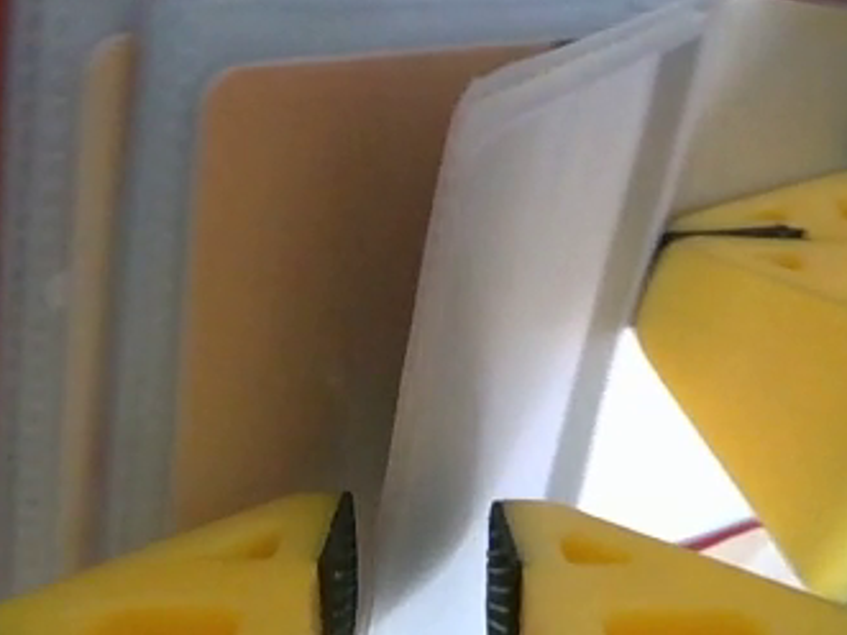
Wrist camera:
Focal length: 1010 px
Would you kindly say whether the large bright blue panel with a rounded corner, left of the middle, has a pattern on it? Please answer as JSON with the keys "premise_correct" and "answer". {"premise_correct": false, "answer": "The panel with the rounded corner is tan-brown rather than bright blue, and it looks plain."}
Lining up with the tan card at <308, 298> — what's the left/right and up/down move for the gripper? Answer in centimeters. Left 1.0 centimeters; up 2.4 centimeters.
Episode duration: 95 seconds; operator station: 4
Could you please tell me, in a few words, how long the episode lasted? 95 seconds
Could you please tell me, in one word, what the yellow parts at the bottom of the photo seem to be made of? Plastic
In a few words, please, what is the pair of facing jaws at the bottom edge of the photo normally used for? Gripping and holding objects
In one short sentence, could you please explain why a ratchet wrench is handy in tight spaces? It can turn a fastener with short back-and-forth strokes without being lifted off.
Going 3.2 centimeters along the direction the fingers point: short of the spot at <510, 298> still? No.
